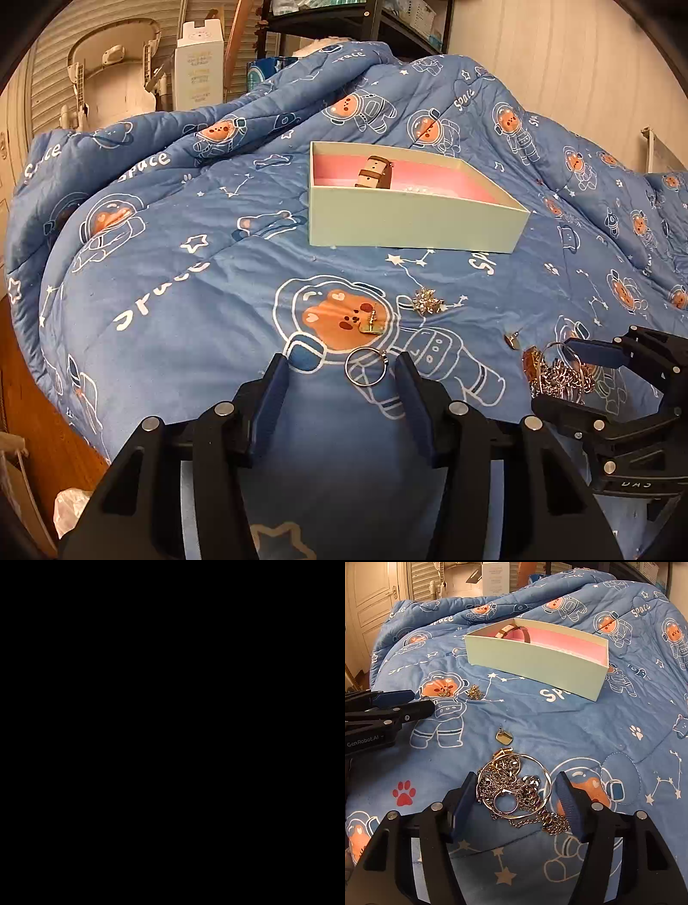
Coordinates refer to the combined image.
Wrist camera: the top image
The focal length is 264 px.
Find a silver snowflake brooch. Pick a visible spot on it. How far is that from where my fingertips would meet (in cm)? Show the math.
Where the fingertips would meet: pixel (342, 358), depth ≈ 13.1 cm
Silver snowflake brooch: pixel (426, 300), depth ≈ 16.2 cm
Ahead = object depth - fingertip depth = 16.2 - 13.1 = 3.1 cm
Right of the fingertips ≈ 5.3 cm
Down from the fingertips ≈ -2.9 cm
Total distance = √(ahead² + right² + down²) = √(3.1² + 5.3² + (-2.9)²) = 6.8 cm
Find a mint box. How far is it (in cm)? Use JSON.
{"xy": [413, 220], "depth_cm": 18.9}
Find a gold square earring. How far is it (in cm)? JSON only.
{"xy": [372, 326], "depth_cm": 14.1}
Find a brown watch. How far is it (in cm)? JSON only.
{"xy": [374, 172], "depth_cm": 19.2}
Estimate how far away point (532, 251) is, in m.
0.243
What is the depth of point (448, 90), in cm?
34.1
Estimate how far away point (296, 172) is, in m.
0.303
